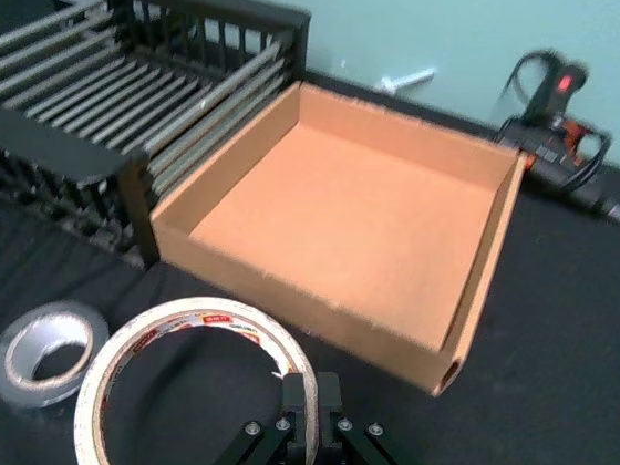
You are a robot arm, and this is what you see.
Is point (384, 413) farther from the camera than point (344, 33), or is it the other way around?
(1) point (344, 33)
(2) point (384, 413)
(1)
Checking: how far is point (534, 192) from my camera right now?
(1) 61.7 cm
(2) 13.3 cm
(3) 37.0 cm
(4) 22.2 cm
(3)
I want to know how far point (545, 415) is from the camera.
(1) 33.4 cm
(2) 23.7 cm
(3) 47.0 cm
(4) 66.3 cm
(2)
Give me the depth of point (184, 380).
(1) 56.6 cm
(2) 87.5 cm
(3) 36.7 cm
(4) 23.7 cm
(4)
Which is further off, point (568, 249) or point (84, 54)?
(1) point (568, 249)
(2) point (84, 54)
(2)
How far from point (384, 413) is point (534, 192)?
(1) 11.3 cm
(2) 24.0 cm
(2)
